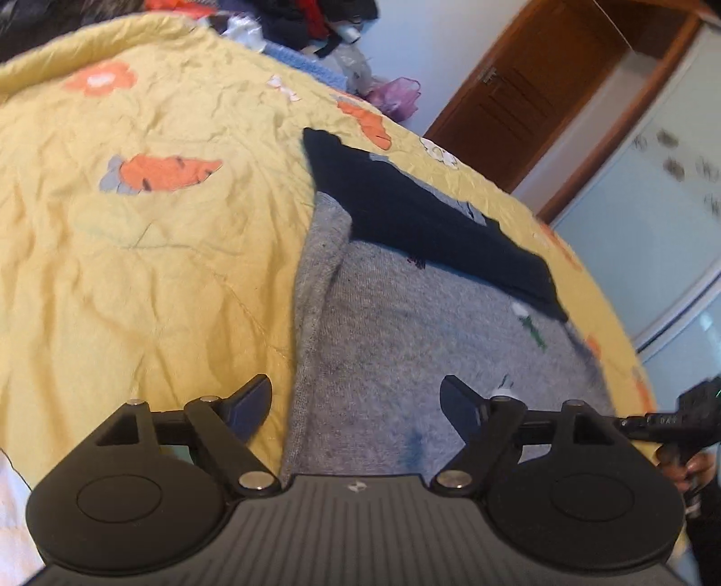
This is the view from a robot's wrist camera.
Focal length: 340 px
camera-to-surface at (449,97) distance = 196.6 cm
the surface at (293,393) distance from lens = 14.5 cm
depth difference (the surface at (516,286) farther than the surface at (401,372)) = 16.4 cm
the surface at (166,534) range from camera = 3.9 cm
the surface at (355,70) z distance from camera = 147.5 cm
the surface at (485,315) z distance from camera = 28.6 cm
